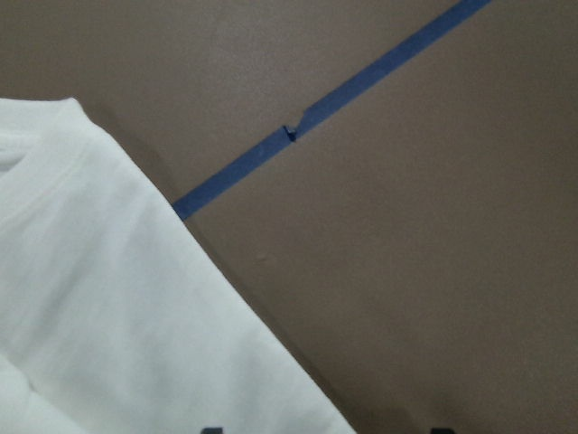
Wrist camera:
Along the camera's optical axis, how much farther is the surface at (302, 90) than the surface at (287, 354)?
Answer:
around 4.2 cm
Based on this photo, what's the distance between the surface at (380, 206) and the surface at (302, 90)?
Answer:
around 6.9 cm
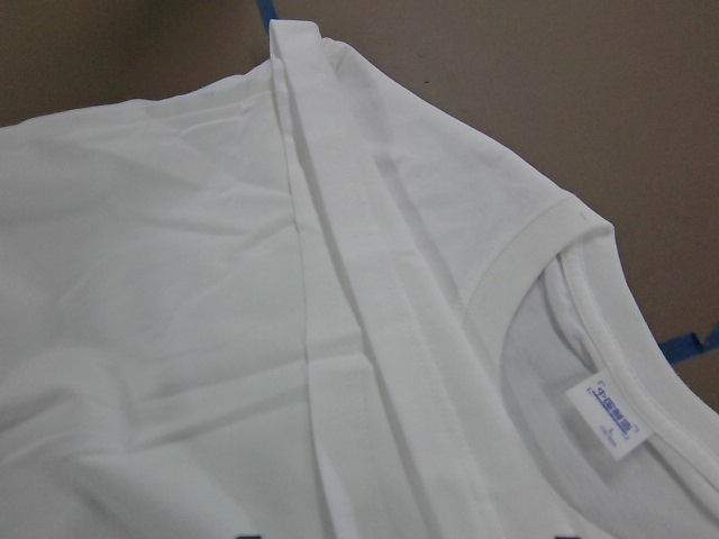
Along the camera's optical axis, how much farther is the surface at (28, 197) than the surface at (255, 380)?
Answer:
around 5.1 cm
Based on this photo, what's the distance between the surface at (28, 197) and the surface at (585, 64)?
Answer:
around 32.3 cm
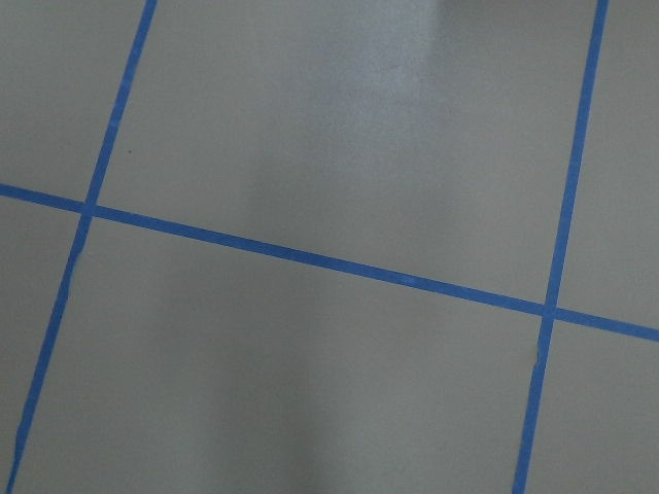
Based on this photo, what's the distance between the surface at (515, 148) and the surface at (449, 322)?
Answer:
around 16.2 cm
